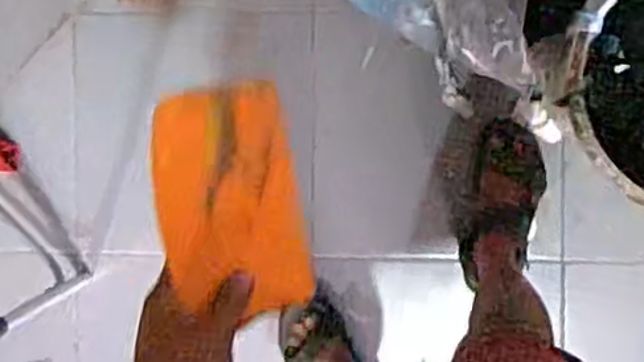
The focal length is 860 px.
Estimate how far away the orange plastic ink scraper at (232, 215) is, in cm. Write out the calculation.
Edges: (213, 86), (252, 318)
Actual size ≈ 14.5 cm
Size in pixels = √((252 − 213)² + (318 − 86)²) = 235 px
Depth = focal length × actual size ÷ size in pixels = 860 × 14.5 ÷ 235 = 53.1 cm
